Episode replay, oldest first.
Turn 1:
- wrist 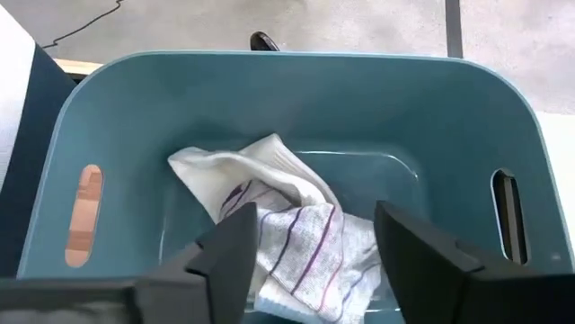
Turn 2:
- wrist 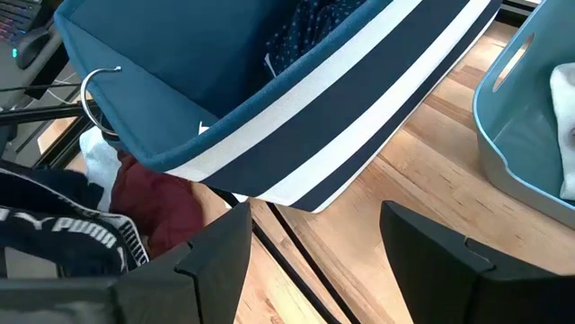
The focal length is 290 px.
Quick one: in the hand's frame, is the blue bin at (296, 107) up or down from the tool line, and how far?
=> 2.9 cm up
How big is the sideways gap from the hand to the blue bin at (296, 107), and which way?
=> 0.9 cm left
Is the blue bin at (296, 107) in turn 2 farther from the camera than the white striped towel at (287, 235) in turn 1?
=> nope
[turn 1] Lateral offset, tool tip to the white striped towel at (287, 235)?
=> 1.5 cm left
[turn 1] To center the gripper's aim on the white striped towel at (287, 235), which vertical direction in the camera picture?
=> down
